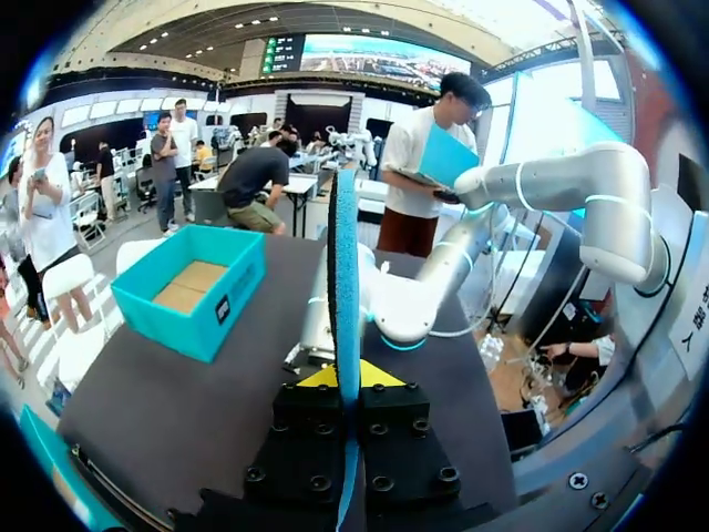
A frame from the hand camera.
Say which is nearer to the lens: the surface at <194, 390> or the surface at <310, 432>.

the surface at <310, 432>

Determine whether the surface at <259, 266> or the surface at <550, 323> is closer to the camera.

the surface at <259, 266>

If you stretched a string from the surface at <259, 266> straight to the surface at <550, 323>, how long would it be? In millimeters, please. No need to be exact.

1888 millimetres

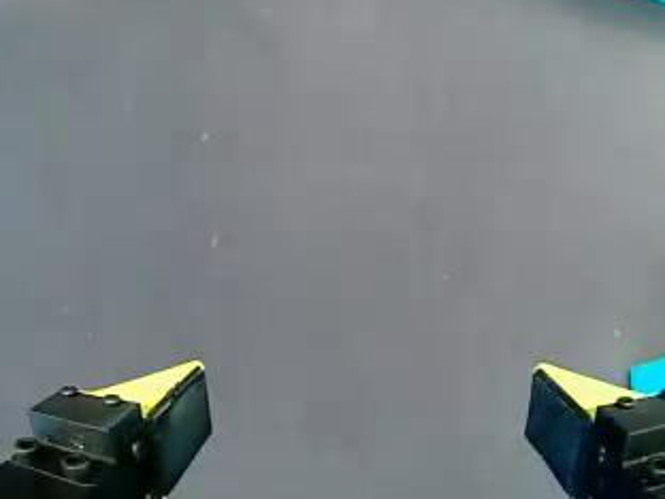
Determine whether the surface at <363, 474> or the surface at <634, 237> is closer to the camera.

the surface at <363, 474>

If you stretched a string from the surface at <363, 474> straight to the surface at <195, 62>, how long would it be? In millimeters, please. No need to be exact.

330 millimetres

